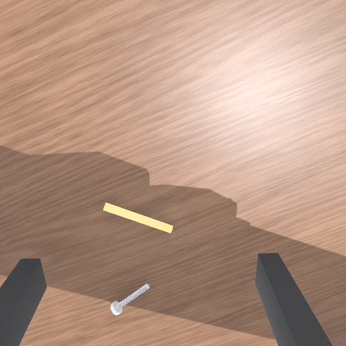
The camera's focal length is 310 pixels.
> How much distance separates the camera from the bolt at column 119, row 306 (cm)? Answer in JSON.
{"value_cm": 17.0}
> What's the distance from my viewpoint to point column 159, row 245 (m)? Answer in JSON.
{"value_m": 0.161}
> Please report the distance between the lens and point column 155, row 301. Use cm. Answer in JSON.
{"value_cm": 17.7}
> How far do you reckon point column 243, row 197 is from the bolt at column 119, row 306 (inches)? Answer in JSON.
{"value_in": 3.6}
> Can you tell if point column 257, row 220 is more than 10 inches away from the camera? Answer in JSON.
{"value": false}
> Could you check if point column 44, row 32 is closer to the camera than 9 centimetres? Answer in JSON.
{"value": false}
